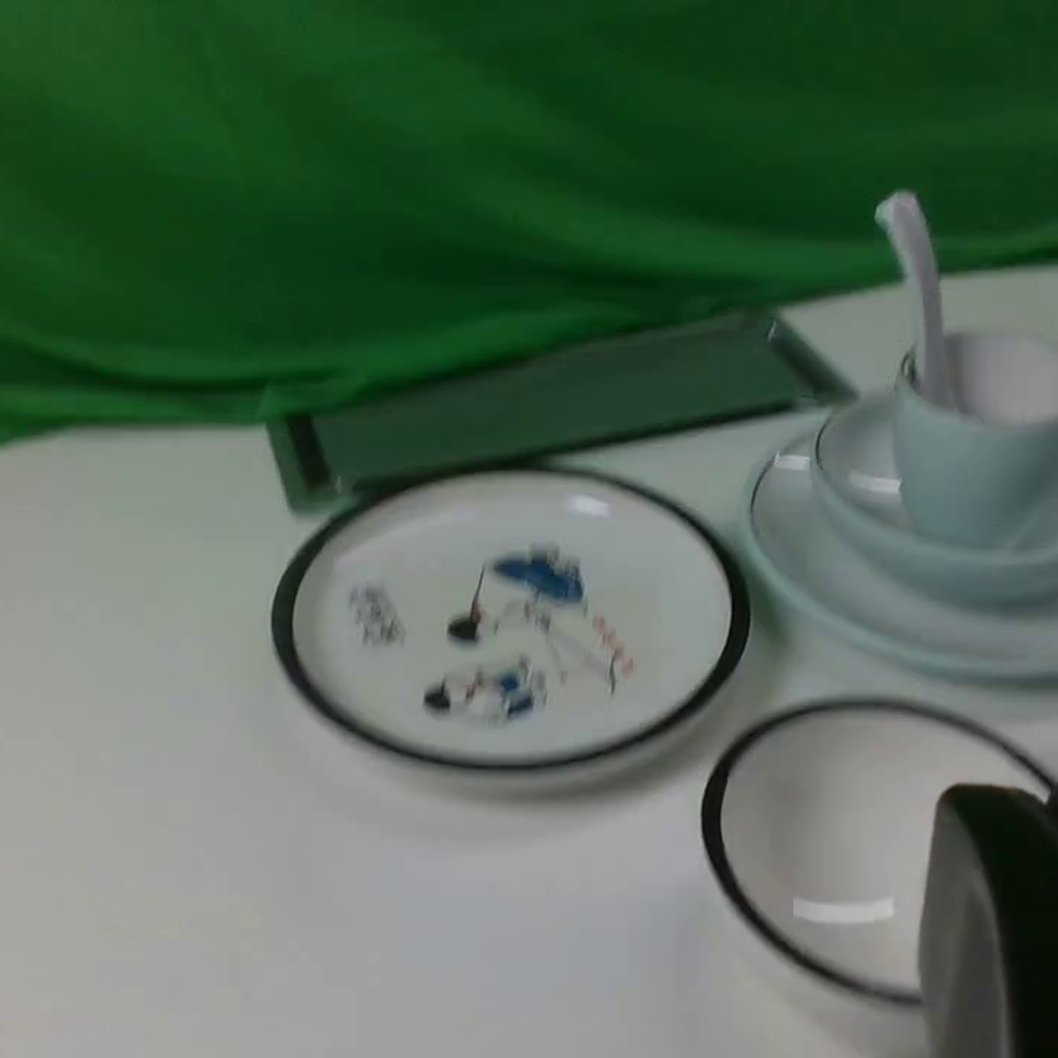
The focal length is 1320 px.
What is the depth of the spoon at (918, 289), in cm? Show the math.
Physical size ~ 8.8 cm
Edge pixels: (895, 193), (946, 406)
Apparent size = sqrt((946 - 895)**2 + (406 - 193)**2) = 219 px
Depth = focal length * physical size / apparent size = 1320 * 8.8 / 219 = 53.0 cm
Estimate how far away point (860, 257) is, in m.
0.788
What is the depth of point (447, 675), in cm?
52.2
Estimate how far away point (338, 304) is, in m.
0.708
